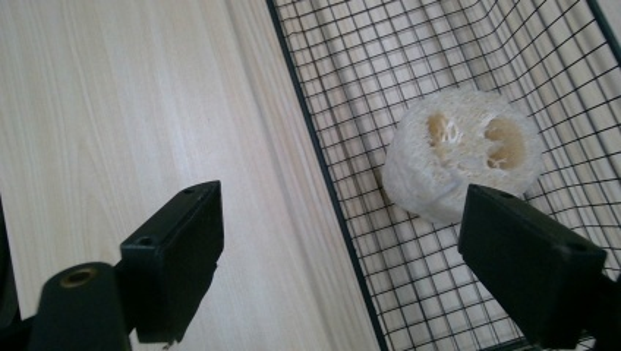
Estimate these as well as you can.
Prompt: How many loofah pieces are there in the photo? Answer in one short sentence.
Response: There is one loofah piece.

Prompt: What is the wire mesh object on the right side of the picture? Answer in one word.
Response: Basket

Prompt: So how far is the loofah at pixel (463, 155) from pixel (400, 27), in centimeters? Format: JSON
Response: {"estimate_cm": 14.0}

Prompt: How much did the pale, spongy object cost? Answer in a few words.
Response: Can't tell from the photo.

